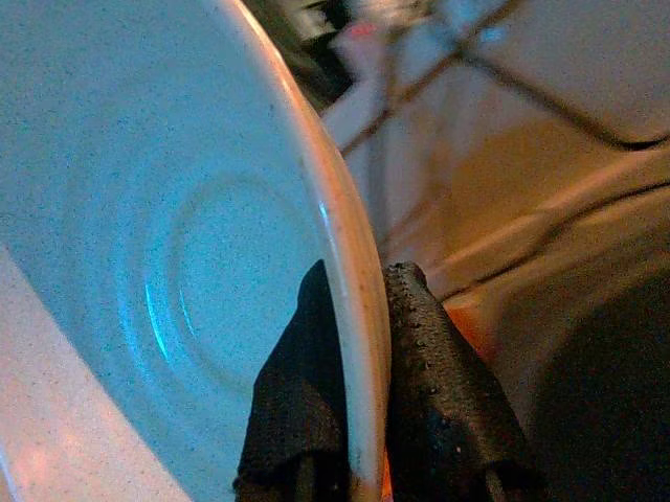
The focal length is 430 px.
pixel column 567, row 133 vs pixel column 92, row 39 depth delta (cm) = 24.7
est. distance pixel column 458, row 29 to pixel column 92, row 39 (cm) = 30.5
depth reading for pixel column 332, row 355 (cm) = 6.6
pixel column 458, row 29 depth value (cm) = 33.5
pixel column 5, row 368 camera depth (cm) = 15.3
